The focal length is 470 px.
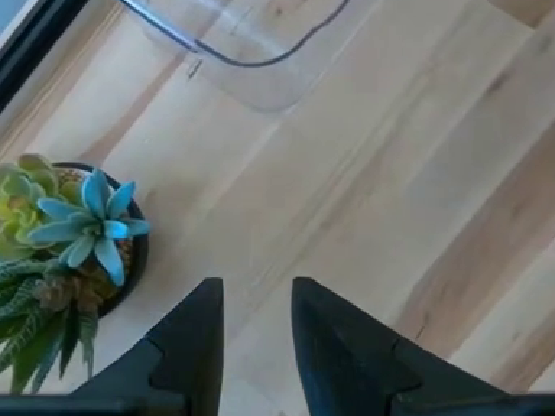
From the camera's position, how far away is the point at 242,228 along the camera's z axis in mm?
325

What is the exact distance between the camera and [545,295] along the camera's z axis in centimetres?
30.6

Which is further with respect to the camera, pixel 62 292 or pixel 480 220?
pixel 480 220

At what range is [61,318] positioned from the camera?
0.238 m

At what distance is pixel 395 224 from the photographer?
31.8 cm

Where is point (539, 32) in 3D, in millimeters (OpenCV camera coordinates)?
(168, -114, 327)

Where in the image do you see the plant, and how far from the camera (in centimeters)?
[51, 265], 22.7 centimeters

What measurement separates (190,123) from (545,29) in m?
0.242

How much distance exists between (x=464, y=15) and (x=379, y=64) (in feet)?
0.208

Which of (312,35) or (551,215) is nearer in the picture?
(551,215)

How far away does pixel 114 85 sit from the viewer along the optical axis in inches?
13.56

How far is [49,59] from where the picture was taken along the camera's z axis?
1.153ft

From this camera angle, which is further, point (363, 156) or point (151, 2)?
point (151, 2)

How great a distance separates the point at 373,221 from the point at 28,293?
215 mm

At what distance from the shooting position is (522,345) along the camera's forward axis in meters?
0.304

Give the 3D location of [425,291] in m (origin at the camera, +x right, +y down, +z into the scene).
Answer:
(0.093, 0.053, 0.312)

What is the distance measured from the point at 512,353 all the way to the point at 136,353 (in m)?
0.296

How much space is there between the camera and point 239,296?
0.320m

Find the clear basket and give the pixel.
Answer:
(246, 48)
